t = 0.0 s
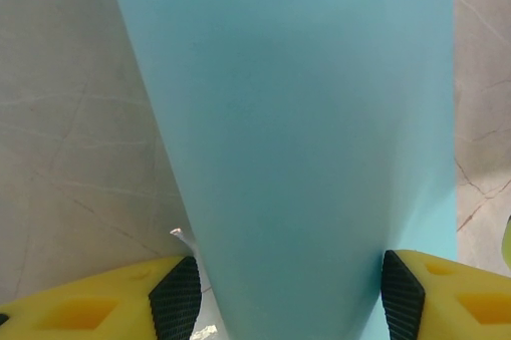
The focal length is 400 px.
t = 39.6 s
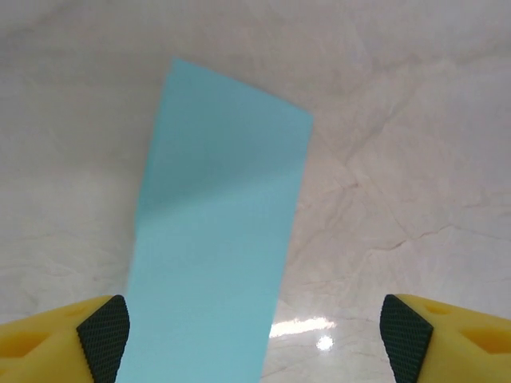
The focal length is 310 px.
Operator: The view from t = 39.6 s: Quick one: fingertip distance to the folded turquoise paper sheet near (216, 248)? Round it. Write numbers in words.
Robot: four inches
